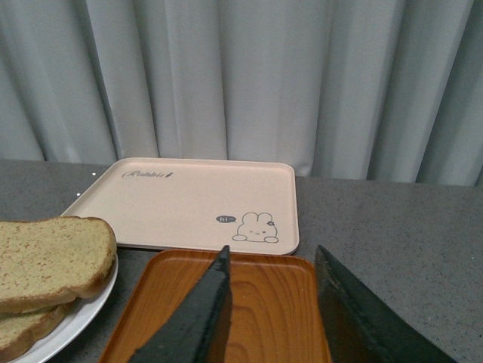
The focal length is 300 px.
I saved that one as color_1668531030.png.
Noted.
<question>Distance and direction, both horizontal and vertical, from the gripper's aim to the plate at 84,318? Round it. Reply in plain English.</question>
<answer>Move the gripper 7 inches left and 8 inches down.</answer>
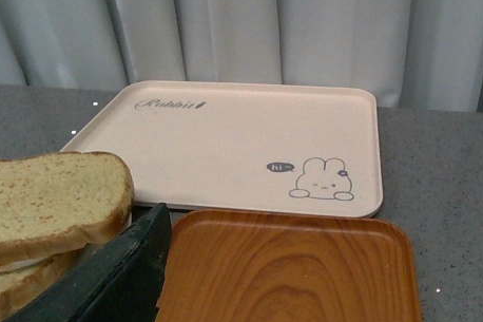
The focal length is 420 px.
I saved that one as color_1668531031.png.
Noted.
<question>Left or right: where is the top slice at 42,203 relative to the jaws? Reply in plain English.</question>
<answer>That's left.</answer>
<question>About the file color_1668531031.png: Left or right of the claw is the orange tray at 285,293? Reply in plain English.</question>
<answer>From what I can see, left.</answer>
